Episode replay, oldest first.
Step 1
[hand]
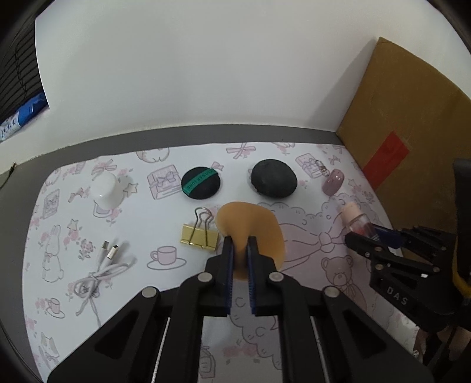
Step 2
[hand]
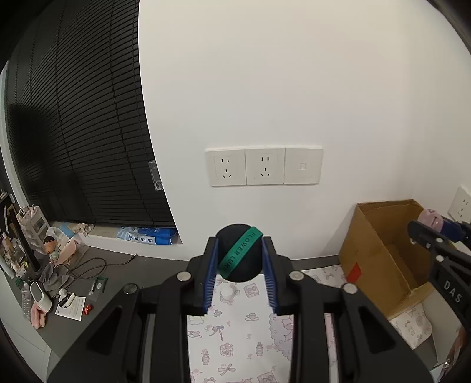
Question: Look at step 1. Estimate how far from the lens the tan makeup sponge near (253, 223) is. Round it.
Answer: 12 centimetres.

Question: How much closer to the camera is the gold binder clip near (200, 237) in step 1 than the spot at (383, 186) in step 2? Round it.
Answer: 23 centimetres.

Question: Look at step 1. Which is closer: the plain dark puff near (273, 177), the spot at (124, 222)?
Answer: The spot at (124, 222).

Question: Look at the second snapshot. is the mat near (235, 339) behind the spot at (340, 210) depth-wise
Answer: Nope.

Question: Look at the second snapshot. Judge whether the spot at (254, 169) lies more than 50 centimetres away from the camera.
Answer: Nope.

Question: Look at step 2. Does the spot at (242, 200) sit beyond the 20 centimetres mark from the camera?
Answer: Yep.

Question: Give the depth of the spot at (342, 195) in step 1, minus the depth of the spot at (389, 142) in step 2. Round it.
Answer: -11 centimetres.

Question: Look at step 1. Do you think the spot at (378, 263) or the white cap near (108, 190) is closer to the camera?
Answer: The spot at (378, 263).

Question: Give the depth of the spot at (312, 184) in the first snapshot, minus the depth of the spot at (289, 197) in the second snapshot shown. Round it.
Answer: -21 centimetres.

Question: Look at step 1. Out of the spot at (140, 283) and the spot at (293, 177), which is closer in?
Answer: The spot at (140, 283).

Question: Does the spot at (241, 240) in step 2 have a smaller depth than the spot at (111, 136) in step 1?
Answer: Yep.

